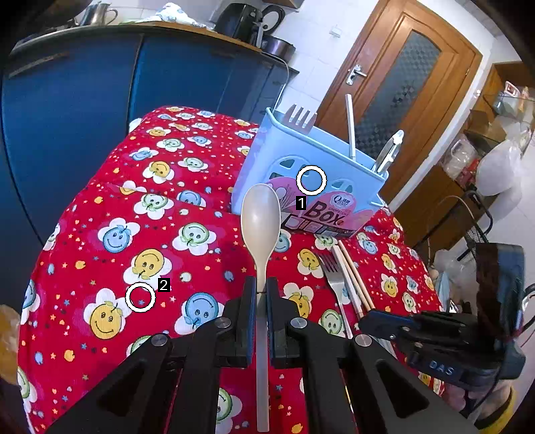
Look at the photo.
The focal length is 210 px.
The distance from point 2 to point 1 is 7.2 inches.
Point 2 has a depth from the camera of 5.0 inches.
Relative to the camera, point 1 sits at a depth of 7.7 inches.
